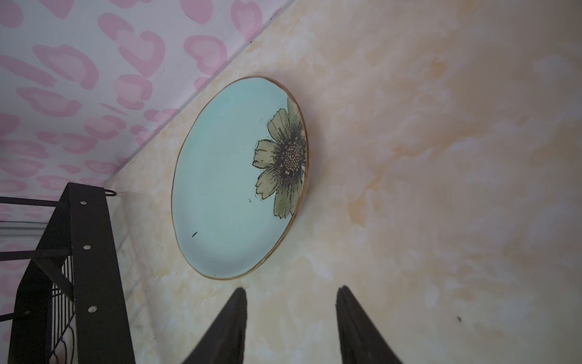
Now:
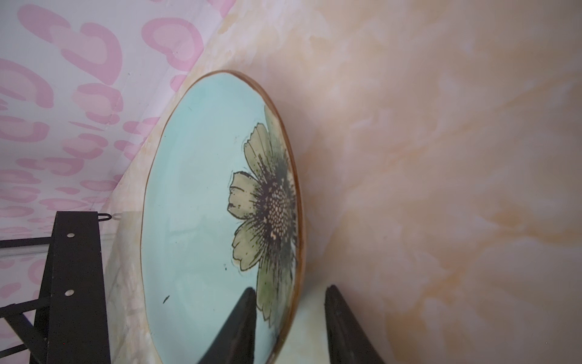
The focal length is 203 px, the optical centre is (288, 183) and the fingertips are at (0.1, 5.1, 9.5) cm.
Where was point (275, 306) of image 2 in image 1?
[290, 207]
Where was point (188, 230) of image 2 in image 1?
[215, 184]
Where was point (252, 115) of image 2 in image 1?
[276, 104]
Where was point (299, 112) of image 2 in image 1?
[305, 105]
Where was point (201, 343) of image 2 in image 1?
[233, 253]
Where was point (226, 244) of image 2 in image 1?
[251, 186]
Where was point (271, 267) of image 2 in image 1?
[285, 189]
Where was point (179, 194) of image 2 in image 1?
[209, 160]
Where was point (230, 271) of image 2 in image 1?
[254, 202]
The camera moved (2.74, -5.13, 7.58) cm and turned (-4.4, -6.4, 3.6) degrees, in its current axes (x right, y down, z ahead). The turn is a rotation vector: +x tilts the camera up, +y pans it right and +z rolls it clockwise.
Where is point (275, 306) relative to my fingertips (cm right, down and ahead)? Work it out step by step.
Match in image 1: (290, 207)
Lens distortion: small
Without the rotation = (290, 207) rotated by (4.4, 6.4, -3.6) degrees = (314, 191)
Shift in y = 191 - 306 = -115 px
Pixels from centre = 191 - 183 = 8 px
Depth = (focal length * move down - pixels from centre * move ahead) / shift = (203 * (-5.13) - 8 * 7.58) / (-115) = (-1041.39 - 60.64) / (-115) = -1102.03 / (-115) = 9.6 cm
Right of the camera ~ -0.6 cm
Down from the camera ~ 5.4 cm
From the fingertips = (right, down, depth) - fingertips = (-0.6, 5.4, 9.6) - (0.1, 5.1, 9.5) = (-0.7, 0.3, 0.1) cm
If I closed now, would that point be between the fingertips? yes
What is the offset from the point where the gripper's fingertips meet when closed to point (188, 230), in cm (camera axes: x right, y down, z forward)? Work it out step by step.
Match in image 1: (215, 184)
Lens distortion: small
Without the rotation = (215, 184) rotated by (4.4, 6.4, -3.6) degrees = (239, 172)
Shift in y = 172 - 230 = -58 px
Pixels from centre = 172 - 183 = -11 px
Depth = (focal length * move down - pixels from centre * move ahead) / shift = (203 * (-5.13) - (-11) * 7.58) / (-58) = (-1041.39 - (-83.38)) / (-58) = -958.01 / (-58) = 16.5 cm
Right of the camera ~ -8.2 cm
Down from the camera ~ 3.6 cm
From the fingertips = (right, down, depth) - fingertips = (-8.2, 3.6, 16.5) - (0.1, 5.1, 9.5) = (-8.3, -1.5, 7.0) cm
If I closed now, would that point be between the fingertips? no
